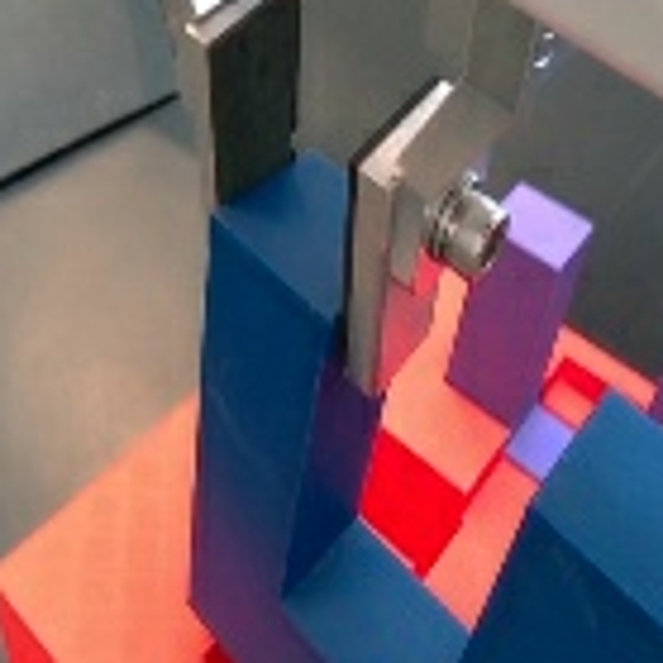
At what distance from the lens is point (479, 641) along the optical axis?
0.132 m

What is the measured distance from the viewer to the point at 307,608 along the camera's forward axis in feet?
0.572

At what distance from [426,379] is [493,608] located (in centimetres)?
17.6

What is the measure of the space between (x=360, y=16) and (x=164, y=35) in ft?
0.503

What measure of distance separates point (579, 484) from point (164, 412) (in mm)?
253

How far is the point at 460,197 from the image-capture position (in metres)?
0.116

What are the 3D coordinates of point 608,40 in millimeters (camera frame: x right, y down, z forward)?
(26, -20, 75)

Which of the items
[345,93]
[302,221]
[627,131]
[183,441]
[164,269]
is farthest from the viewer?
[345,93]

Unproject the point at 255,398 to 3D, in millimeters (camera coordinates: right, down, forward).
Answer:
(-16, 10, 152)

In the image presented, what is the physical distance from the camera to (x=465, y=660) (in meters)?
0.138

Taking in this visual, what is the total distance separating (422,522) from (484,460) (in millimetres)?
30

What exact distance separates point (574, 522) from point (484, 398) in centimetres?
18.0

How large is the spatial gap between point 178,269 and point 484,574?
225 mm

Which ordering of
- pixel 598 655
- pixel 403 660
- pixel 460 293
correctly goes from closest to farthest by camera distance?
1. pixel 598 655
2. pixel 403 660
3. pixel 460 293

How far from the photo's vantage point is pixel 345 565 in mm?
181

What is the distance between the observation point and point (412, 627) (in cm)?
17.4

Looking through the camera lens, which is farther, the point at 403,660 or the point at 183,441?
the point at 183,441

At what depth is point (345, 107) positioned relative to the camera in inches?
18.34

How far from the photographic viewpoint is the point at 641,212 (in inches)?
15.01

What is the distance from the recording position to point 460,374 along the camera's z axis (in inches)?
11.68

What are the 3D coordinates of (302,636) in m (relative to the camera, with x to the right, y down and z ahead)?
(-0.007, 0.054, 0.171)

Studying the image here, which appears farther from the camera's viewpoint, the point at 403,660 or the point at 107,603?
the point at 107,603

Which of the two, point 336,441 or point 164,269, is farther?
point 164,269
